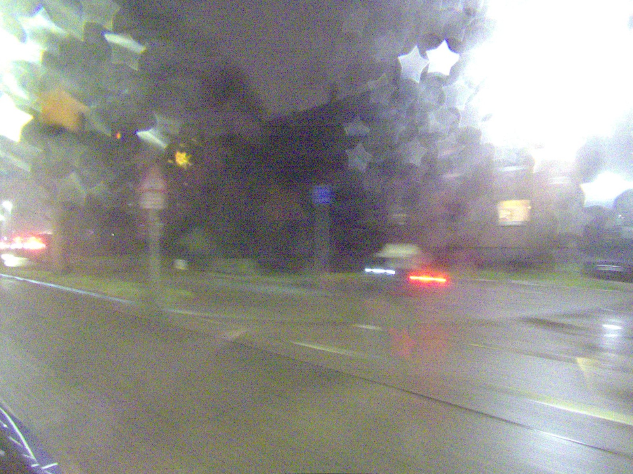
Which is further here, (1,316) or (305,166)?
(305,166)

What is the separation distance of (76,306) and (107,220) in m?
34.2

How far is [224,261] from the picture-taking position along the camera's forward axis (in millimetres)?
17773

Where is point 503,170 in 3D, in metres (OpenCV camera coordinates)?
(9.84, -3.40, 20.39)

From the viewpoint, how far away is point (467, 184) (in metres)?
21.5

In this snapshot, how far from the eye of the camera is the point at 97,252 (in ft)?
130

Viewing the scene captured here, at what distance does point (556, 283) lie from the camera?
12459mm

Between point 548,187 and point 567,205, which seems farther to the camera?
point 548,187

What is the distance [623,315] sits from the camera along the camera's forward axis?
7841 mm

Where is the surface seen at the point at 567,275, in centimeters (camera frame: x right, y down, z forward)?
(897, 132, 1382)

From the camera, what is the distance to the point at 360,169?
15.5 metres

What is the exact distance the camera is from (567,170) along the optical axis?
18269 mm

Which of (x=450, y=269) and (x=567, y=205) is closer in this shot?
(x=450, y=269)

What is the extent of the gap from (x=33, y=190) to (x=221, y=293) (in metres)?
23.6

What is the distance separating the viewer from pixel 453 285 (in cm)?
1229

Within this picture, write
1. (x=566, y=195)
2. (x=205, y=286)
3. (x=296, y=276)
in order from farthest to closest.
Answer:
1. (x=566, y=195)
2. (x=296, y=276)
3. (x=205, y=286)

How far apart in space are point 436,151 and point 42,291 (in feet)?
65.2

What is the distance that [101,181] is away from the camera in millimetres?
41466

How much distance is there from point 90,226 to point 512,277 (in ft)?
120

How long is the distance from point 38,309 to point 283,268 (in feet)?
34.7

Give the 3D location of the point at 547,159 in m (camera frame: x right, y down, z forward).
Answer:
(11.26, -3.66, 18.82)

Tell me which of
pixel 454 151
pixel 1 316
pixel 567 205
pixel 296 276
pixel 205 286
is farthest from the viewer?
pixel 454 151

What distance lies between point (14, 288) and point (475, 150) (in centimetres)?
2208
